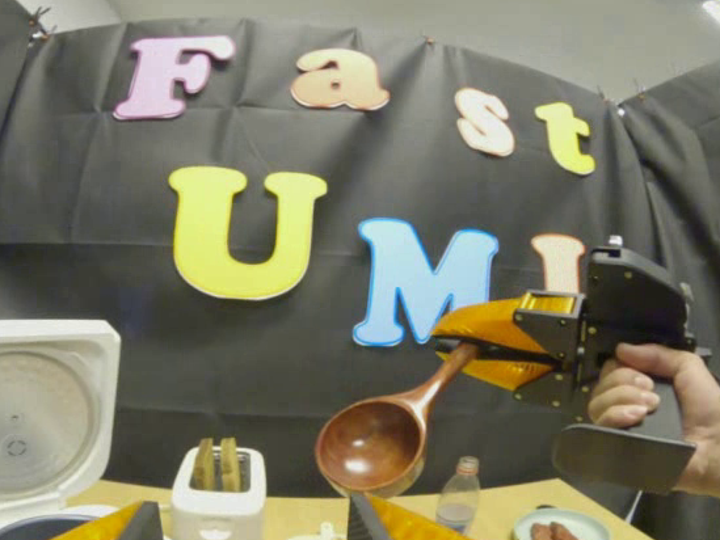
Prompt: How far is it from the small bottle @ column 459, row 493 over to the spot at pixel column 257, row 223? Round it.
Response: Somewhere around 75 cm.

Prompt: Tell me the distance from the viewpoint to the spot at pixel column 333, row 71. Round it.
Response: Somewhere near 105 cm.

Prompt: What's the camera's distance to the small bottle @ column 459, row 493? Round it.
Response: It's roughly 56 cm from the lens.

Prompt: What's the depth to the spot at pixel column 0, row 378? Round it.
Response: I'd estimate 29 cm.

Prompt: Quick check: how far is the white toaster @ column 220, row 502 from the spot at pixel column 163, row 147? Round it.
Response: 89 cm

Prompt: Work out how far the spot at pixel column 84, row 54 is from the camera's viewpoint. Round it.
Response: 88 cm.

